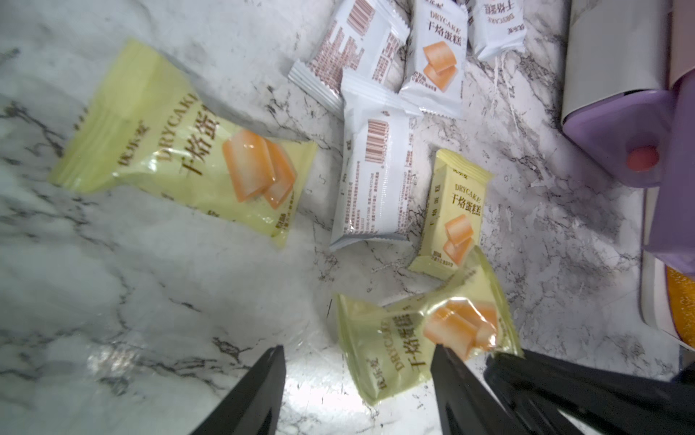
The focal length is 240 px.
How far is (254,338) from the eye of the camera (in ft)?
0.386

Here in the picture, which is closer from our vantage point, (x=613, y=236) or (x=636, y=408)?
(x=636, y=408)

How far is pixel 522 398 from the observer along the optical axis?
0.333ft

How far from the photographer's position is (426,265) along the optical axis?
0.516 ft

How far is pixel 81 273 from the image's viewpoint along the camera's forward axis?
0.301 feet

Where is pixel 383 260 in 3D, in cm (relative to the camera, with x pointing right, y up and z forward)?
(1.8, -2.3, 15.3)

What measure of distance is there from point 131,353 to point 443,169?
18.5 centimetres

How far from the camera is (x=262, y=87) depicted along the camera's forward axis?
12.5 centimetres

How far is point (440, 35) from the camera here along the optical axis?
16.5cm

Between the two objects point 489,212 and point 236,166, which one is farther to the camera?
point 489,212

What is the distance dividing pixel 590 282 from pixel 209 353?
0.373 metres

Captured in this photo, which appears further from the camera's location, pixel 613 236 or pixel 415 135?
pixel 613 236

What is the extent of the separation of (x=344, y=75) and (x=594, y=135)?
27.7cm

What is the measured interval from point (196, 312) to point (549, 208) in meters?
0.303

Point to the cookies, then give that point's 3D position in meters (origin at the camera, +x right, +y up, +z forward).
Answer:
(375, 180), at (0.011, 0.021, 0.131)

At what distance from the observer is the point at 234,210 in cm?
9.9

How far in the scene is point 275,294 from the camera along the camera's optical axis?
123 mm

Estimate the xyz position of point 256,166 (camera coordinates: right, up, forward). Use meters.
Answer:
(-0.040, 0.021, 0.098)
